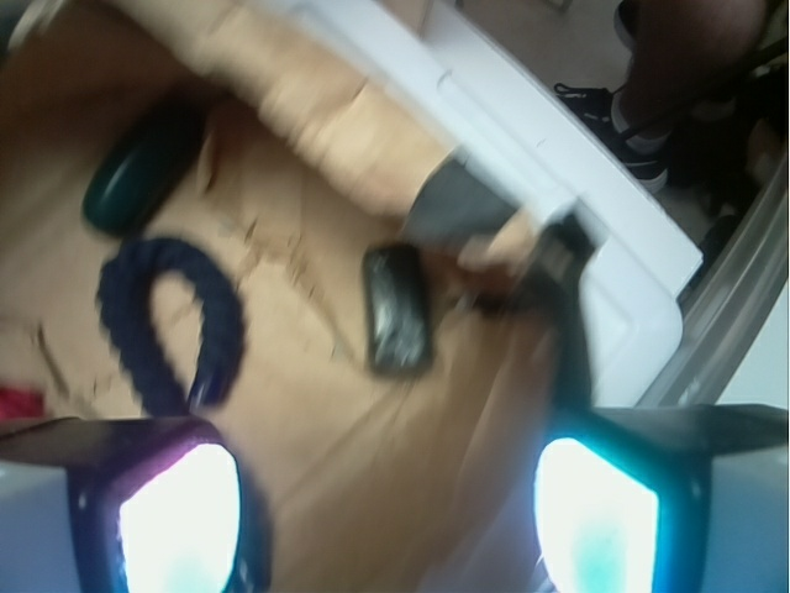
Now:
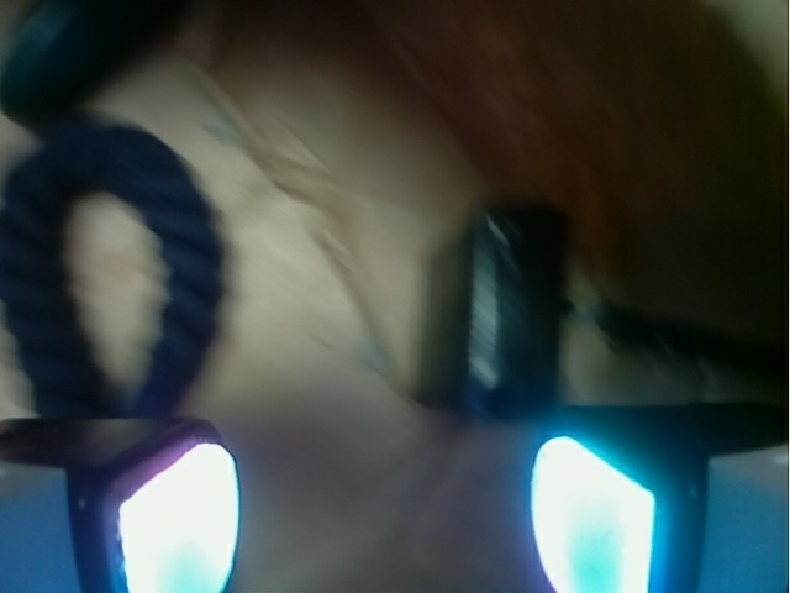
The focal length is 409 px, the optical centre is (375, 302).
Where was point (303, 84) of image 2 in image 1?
[273, 189]
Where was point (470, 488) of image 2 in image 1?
[419, 433]
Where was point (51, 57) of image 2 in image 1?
[123, 201]
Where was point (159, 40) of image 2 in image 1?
[184, 178]
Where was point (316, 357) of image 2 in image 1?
[302, 355]
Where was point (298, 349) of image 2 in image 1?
[290, 351]
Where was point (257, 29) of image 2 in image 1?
[241, 160]
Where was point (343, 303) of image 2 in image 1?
[315, 319]
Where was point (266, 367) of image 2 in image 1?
[272, 365]
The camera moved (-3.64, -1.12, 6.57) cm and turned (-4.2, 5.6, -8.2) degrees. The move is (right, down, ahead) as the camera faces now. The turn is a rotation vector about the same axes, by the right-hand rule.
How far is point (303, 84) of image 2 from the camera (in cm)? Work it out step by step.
Same point in image 1: (273, 189)
Lens distortion: small
Without the rotation = (273, 189) rotated by (4.2, -5.6, 8.2) degrees = (247, 135)
Parallax in x = 247 - 303 = -56 px
Pixels from centre = 247 - 375 = -128 px
Depth = (focal length * move right - pixels from centre * move ahead) / parallax = (409 * (-3.64) - (-128) * 6.57) / (-56) = (-1488.76 - (-840.96)) / (-56) = -647.8 / (-56) = 11.6 cm
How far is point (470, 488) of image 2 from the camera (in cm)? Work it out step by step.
Same point in image 1: (419, 433)
Lens distortion: small
Without the rotation = (419, 433) rotated by (4.2, -5.6, 8.2) degrees = (362, 402)
Parallax in x = 362 - 470 = -108 px
Pixels from centre = 362 - 375 = -13 px
Depth = (focal length * move right - pixels from centre * move ahead) / parallax = (409 * (-3.64) - (-13) * 6.57) / (-108) = (-1488.76 - (-85.41)) / (-108) = -1403.35 / (-108) = 13.0 cm
